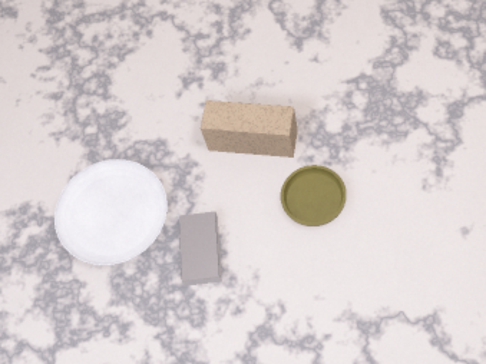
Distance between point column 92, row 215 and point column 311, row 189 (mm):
277
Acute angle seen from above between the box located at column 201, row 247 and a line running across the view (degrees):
86
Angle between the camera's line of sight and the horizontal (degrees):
63
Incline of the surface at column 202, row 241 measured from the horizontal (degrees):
0
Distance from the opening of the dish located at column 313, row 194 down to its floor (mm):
10
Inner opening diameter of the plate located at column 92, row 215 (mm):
141
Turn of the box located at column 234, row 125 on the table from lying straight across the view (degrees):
9
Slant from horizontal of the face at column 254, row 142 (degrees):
90
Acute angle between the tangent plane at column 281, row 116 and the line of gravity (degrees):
90
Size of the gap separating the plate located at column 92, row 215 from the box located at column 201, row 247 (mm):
17
